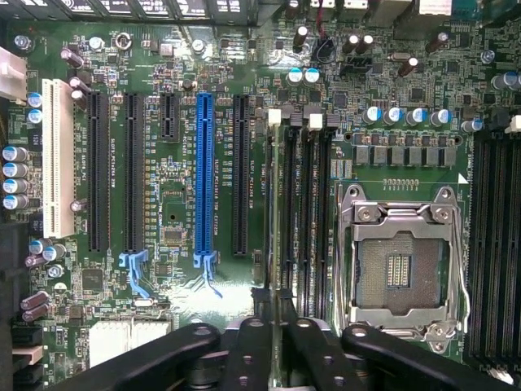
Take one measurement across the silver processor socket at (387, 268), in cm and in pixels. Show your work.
Actual size ≈ 7.7 cm
Edge pixels: (335, 267), (462, 270)
Size in pixels = √((462 - 335)² + (270 - 267)²) = 127 px
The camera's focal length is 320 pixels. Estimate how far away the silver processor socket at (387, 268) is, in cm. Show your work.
Distance from the camera = focal length × actual size / size in pixels = 320 × 7.7 / 127 = 19.4 cm
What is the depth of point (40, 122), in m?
0.178
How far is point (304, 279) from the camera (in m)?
0.191
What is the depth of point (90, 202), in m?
0.180
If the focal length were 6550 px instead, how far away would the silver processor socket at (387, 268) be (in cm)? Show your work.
Distance from the camera = focal length × actual size / size in pixels = 6550 × 7.7 / 127 = 397.1 cm
